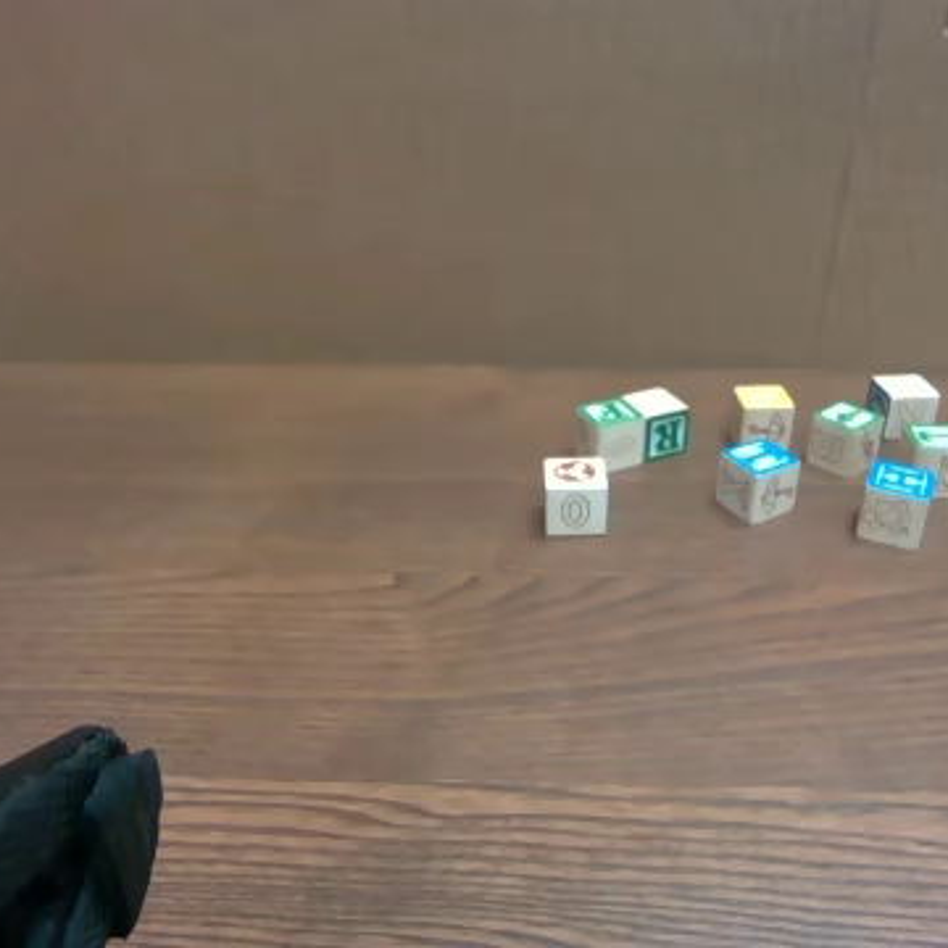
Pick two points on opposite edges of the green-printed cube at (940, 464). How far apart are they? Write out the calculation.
Physical span ≈ 3.8 cm
Edges: (940, 425), (940, 496)
Span in pixels = 496 − 425 = 71 px
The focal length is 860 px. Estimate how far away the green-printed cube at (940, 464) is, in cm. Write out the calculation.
Depth = focal length × physical span / span in pixels = 860 × 3.8 / 71 = 46.0 cm
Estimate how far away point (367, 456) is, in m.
0.51
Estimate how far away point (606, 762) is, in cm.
30.9
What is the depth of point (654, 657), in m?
0.36
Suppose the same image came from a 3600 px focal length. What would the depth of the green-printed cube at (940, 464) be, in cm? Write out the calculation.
Depth = focal length × physical span / span in pixels = 3600 × 3.8 / 71 = 192.7 cm
